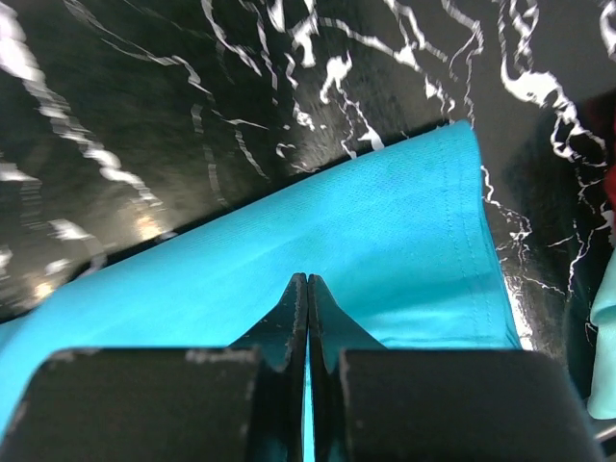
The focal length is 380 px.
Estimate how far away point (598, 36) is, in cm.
18.7
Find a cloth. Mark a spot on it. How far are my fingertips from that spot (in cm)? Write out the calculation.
Where the fingertips would meet: pixel (307, 284), depth ≈ 14.9 cm
Cloth: pixel (388, 223), depth ≈ 20.0 cm
Forward = object depth − fingertip depth = 20.0 − 14.9 = 5.1 cm
Right of the fingertips ≈ 4.2 cm
Down from the fingertips ≈ -2.5 cm
Total distance = √(forward² + right² + down²) = √(5.1² + 4.2² + (-2.5)²) = 7.1 cm
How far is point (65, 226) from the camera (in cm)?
18.0
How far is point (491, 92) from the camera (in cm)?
18.8
